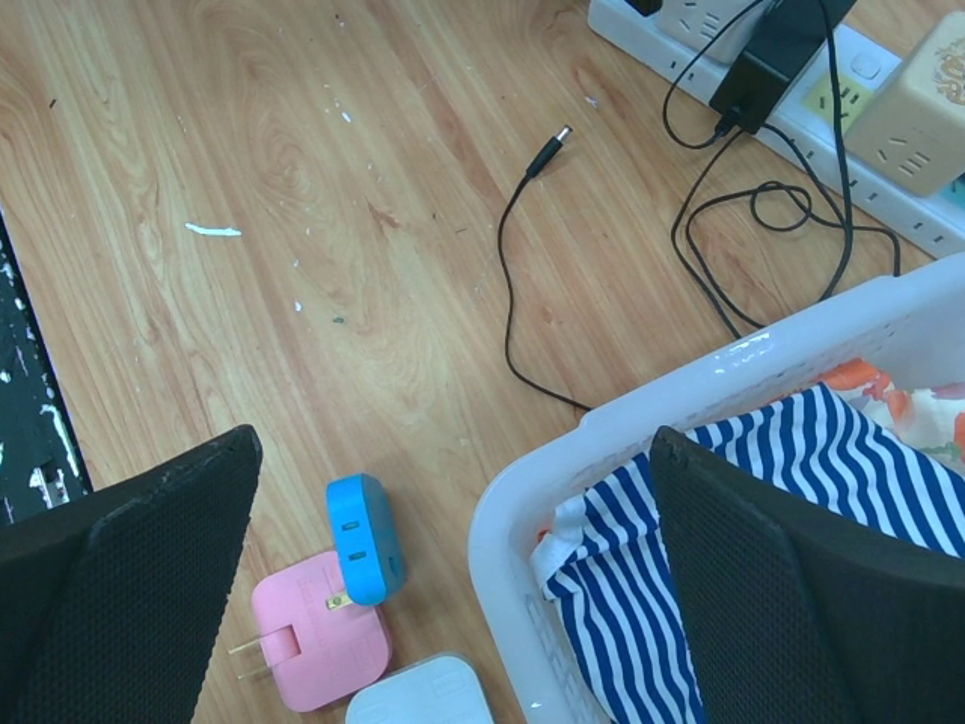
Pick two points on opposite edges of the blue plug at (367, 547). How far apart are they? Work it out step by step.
True size: about 5.6 cm
Edges: (351, 475), (381, 604)
Apparent size = sqrt((381 - 351)^2 + (604 - 475)^2) = 132 px
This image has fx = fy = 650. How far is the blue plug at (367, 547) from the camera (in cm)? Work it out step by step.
Depth = focal length * true size / apparent size = 650 * 5.6 / 132 = 27.6 cm
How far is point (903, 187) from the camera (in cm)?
35.3
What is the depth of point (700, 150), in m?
0.39
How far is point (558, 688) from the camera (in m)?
0.22
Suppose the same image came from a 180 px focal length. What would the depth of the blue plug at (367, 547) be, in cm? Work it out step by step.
Depth = focal length * true size / apparent size = 180 * 5.6 / 132 = 7.6 cm
